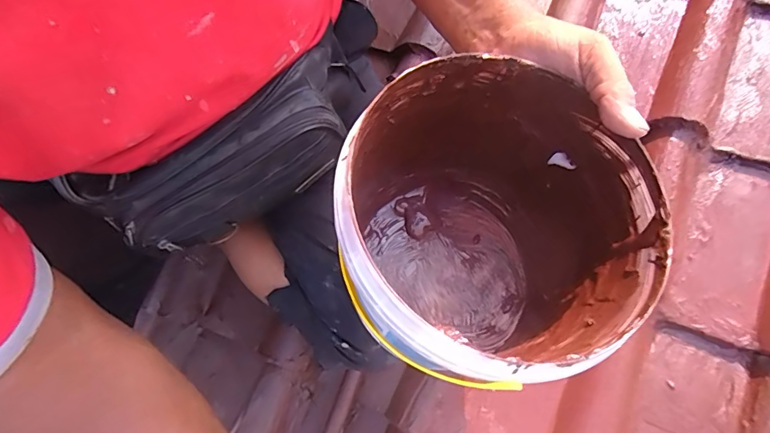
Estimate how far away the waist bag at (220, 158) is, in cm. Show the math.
Edge pixels: (67, 200), (341, 50)
Physical span ~ 26.1 cm
Span in pixels = sqrt((341 - 67)**2 + (200 - 50)**2) = 312 px
Focal length ~ 440 px
Distance = focal length * physical span / span in pixels = 440 * 26.1 / 312 = 36.8 cm
